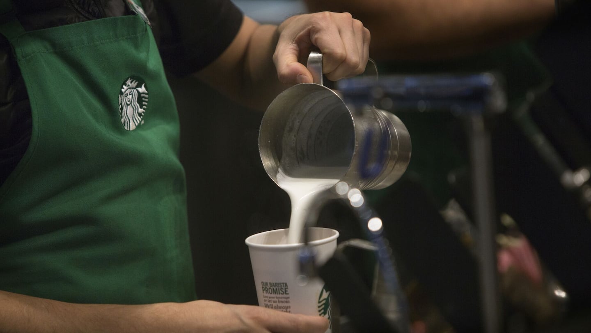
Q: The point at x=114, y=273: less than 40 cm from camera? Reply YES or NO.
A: NO
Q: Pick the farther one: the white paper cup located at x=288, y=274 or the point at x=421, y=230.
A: the white paper cup located at x=288, y=274
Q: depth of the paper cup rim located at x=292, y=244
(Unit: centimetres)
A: 81.1 cm
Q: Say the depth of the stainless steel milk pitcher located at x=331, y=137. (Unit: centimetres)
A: 86.3 cm
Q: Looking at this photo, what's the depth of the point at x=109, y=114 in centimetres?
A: 92.8 cm
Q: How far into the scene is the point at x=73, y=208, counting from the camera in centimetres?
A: 89.0 cm
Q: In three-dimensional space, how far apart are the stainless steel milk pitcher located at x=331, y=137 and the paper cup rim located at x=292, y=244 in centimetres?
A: 12.1 cm
